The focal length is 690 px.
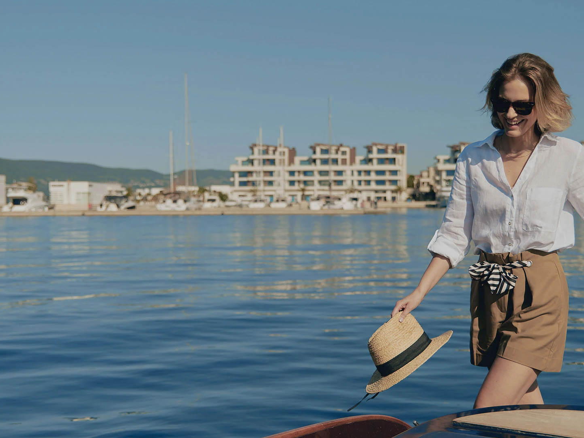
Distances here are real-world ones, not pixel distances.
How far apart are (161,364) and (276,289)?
703cm

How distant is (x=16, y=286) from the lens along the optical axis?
1613 cm

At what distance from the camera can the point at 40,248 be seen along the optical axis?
3041 centimetres

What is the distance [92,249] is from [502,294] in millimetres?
28321

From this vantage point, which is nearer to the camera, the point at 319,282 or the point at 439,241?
the point at 439,241

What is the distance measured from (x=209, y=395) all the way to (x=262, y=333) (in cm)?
313

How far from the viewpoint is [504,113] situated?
300cm

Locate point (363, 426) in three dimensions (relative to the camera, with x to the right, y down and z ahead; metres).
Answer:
(0.38, 1.09, 3.62)

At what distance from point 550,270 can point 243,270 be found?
16.8m

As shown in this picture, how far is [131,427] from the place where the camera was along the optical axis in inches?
228

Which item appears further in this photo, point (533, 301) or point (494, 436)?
point (533, 301)

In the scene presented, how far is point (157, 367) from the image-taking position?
7.85 m

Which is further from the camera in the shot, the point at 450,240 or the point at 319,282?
the point at 319,282

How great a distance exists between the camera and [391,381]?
2885mm

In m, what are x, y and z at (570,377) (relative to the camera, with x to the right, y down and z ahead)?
(2.91, 1.67, 7.09)

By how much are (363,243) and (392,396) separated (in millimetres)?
25857

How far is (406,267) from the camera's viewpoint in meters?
20.2

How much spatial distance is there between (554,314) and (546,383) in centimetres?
450

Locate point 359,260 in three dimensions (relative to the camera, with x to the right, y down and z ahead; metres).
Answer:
(2.24, 1.36, 22.71)

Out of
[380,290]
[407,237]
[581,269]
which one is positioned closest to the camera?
[380,290]

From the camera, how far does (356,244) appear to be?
3145 cm

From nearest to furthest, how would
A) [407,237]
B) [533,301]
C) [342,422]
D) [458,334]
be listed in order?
[533,301], [342,422], [458,334], [407,237]

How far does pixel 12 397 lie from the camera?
6.76 m
